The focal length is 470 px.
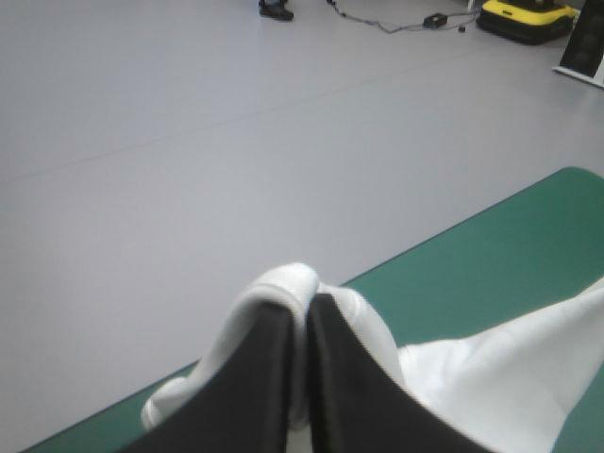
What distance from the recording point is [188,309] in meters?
0.419

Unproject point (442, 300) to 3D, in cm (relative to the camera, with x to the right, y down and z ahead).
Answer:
(13.7, 9.3, 44.6)

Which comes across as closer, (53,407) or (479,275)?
(53,407)

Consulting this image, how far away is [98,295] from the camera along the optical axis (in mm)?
426

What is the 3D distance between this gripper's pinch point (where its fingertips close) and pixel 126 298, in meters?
0.347

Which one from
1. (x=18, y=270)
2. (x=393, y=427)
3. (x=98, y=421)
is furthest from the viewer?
(x=18, y=270)

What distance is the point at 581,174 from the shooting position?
0.635 metres

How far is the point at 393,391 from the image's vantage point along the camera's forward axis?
0.075m

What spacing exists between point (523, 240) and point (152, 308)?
0.395 metres

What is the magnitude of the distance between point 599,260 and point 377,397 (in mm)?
528

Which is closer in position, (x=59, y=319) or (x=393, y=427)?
(x=393, y=427)

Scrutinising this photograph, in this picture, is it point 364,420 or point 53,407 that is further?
point 53,407

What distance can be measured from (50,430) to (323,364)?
34.1 centimetres

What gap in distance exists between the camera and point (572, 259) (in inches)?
19.71

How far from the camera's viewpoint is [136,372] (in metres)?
0.372

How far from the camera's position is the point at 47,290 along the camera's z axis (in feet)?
1.401

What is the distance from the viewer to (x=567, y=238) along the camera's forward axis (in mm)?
526

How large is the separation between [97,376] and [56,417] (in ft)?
0.124

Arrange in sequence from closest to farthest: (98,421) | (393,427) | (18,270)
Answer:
(393,427) → (98,421) → (18,270)

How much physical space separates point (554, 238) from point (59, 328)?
1.663 feet

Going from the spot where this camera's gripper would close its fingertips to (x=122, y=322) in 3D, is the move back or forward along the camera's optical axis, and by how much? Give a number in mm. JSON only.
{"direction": "forward", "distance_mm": 286}

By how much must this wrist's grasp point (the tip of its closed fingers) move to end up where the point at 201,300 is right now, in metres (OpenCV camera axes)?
(-0.090, 0.058, 0.307)

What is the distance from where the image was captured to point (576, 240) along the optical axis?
525 mm

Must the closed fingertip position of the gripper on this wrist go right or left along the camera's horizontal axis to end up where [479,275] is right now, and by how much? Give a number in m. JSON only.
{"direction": "right", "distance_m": 0.182}

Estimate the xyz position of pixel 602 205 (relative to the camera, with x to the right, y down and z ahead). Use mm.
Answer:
(374, 3, 580)

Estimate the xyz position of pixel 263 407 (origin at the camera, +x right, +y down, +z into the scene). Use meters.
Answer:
(-0.005, 0.030, 0.069)

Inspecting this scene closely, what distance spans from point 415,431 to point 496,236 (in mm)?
503
